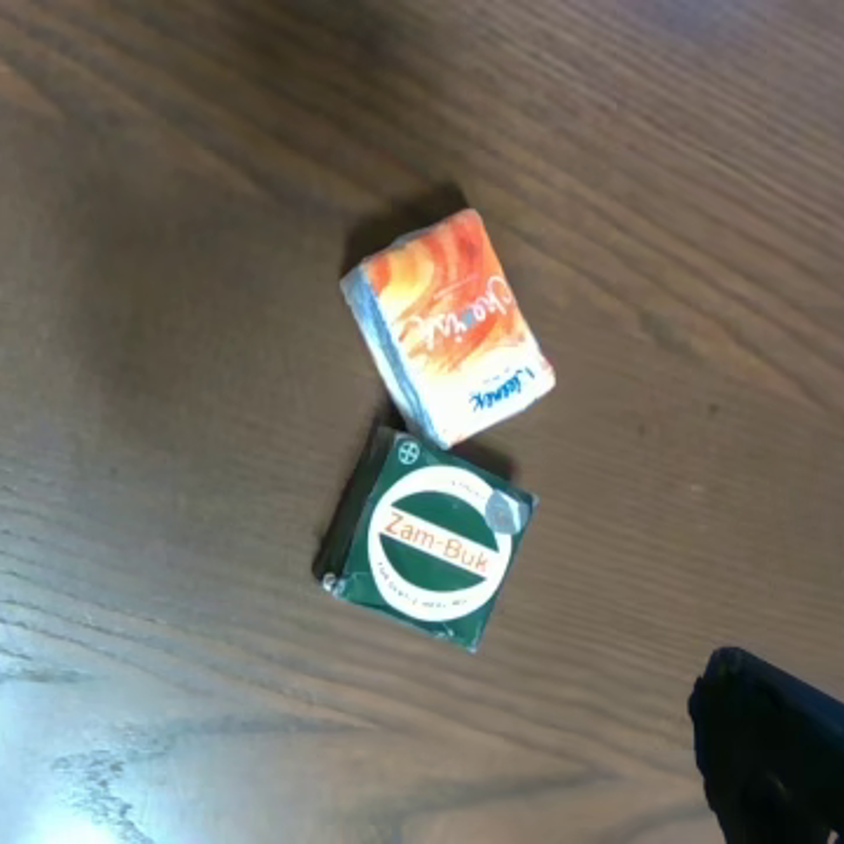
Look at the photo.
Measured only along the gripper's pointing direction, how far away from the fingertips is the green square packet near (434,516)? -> 157 millimetres from the fingertips.
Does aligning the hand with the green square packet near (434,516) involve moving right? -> yep
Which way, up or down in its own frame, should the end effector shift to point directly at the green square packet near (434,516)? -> Shift down.
